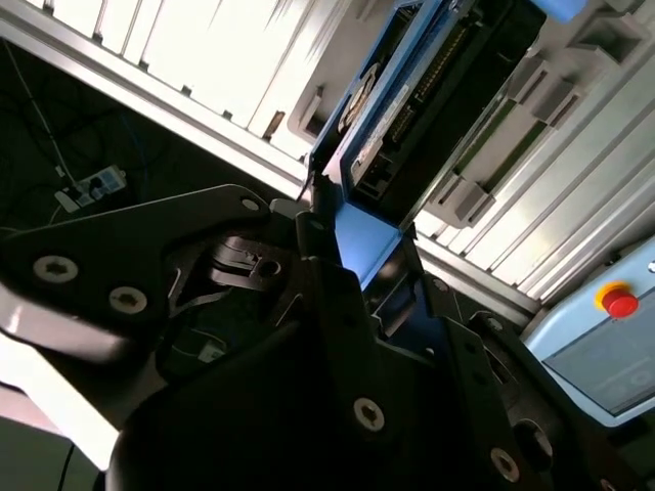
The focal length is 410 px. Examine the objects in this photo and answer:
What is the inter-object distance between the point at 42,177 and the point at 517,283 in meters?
1.39

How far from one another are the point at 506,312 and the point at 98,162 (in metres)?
1.24

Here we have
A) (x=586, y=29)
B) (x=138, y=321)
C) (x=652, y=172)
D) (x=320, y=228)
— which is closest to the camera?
(x=138, y=321)

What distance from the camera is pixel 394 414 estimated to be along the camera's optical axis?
2.64 inches

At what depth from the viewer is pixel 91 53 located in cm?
33.8

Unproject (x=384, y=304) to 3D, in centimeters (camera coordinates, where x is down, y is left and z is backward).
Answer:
(2.0, -1.9, -13.0)

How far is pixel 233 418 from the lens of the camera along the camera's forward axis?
0.202 ft

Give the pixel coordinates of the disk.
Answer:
(358, 98)

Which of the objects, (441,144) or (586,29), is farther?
(586,29)

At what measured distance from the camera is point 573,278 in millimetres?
453

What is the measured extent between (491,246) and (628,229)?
143 mm

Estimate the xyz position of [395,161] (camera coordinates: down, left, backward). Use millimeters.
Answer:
(-27, -23, -131)

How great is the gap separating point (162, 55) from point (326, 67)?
0.459 feet

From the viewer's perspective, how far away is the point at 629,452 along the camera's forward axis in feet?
6.18

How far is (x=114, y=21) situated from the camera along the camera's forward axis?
1.074 ft

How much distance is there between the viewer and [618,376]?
48.4 centimetres

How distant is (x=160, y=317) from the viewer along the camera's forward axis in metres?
0.07

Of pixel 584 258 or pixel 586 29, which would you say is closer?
pixel 586 29
